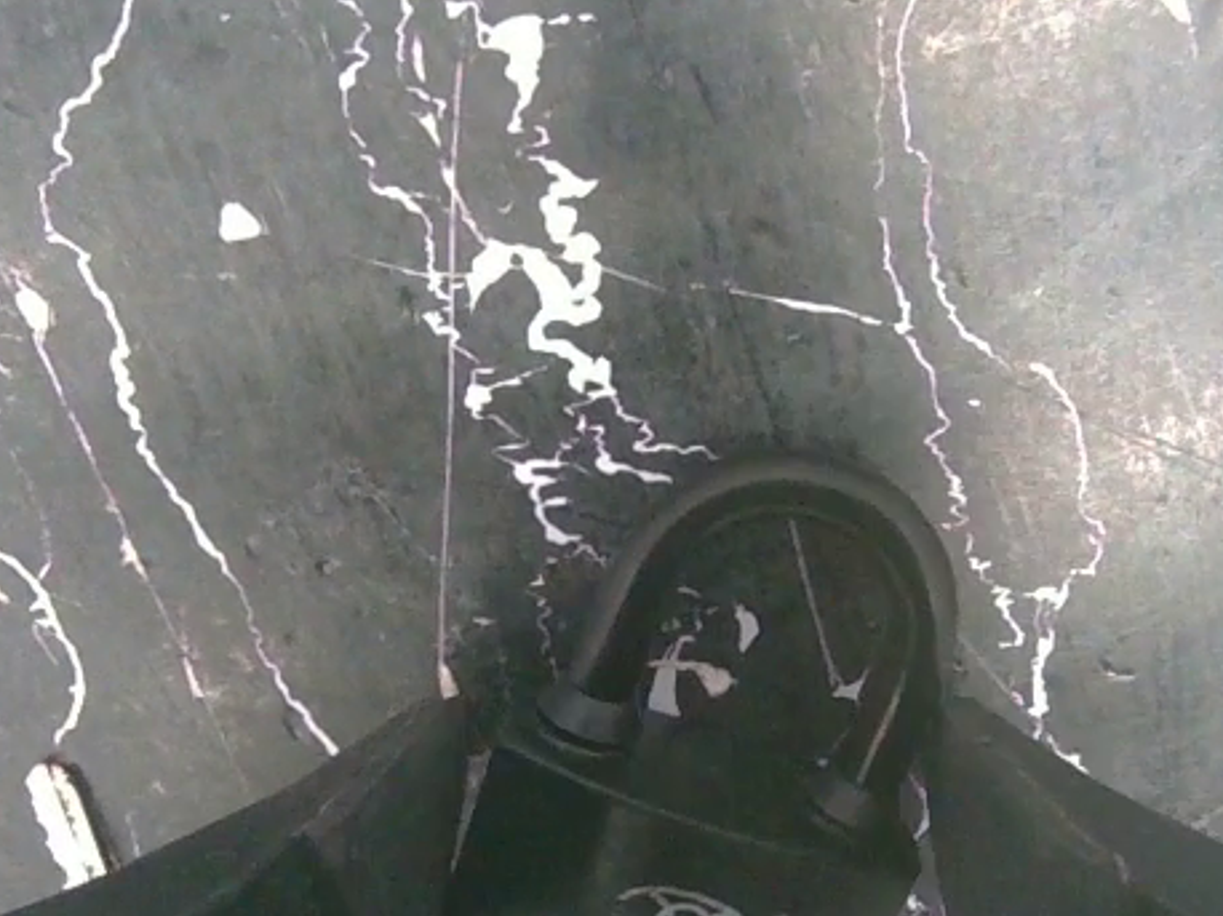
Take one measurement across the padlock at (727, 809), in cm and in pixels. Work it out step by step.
True span ≈ 5.4 cm
Endpoints: (499, 734), (917, 873)
Span in pixels = √((917 − 499)² + (873 − 734)²) = 441 px
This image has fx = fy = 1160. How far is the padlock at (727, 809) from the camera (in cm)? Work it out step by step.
Distance = focal length × true span ÷ span in pixels = 1160 × 5.4 ÷ 441 = 14.2 cm
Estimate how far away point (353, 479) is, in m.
0.140
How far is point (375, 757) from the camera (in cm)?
11.9
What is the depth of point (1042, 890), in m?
0.098
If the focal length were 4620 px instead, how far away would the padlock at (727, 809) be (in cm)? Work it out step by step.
Distance = focal length × true span ÷ span in pixels = 4620 × 5.4 ÷ 441 = 56.6 cm
